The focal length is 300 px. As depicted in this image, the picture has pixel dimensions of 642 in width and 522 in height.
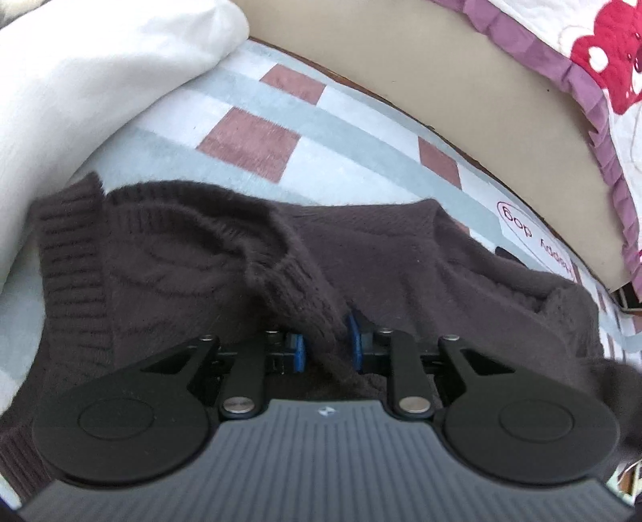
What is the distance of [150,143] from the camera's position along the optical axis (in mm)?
178

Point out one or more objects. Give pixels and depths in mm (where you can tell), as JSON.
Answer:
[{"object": "dark brown knitted wool sweater", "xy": [401, 257]}, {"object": "soft checked cloth bedsheet", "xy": [257, 141], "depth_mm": 226}, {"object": "smooth white cloth", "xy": [100, 68], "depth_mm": 107}]

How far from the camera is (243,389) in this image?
70 millimetres

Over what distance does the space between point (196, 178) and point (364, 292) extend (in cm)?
13.1

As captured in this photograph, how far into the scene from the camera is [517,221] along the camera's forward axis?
408 mm

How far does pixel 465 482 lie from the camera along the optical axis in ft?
0.133

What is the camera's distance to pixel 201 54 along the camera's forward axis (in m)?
0.202

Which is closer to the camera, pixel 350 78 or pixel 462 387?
pixel 462 387

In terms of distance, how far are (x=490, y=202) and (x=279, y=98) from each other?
0.317 m

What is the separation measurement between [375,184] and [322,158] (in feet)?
0.178

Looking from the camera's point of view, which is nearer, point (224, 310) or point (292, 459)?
point (292, 459)

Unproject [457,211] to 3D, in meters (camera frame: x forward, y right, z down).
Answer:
(0.317, 0.151, -0.060)

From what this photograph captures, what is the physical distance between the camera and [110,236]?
13.1 cm

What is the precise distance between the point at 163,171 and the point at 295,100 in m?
0.172

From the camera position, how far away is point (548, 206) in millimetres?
416

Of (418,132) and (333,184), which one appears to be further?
(418,132)

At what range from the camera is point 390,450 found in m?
0.051

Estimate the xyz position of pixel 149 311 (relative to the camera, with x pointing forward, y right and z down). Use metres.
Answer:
(0.129, -0.086, 0.023)
